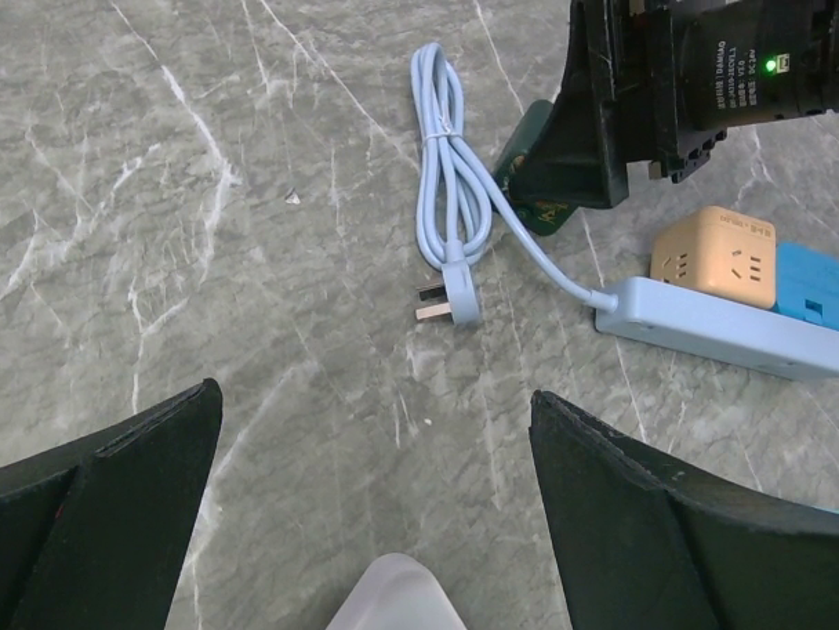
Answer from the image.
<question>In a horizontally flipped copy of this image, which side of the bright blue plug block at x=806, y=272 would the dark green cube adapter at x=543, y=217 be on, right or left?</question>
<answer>right</answer>
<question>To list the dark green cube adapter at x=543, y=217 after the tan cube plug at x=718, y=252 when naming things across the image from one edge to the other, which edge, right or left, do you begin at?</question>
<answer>right</answer>
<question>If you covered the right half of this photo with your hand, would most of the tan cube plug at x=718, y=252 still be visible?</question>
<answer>no</answer>
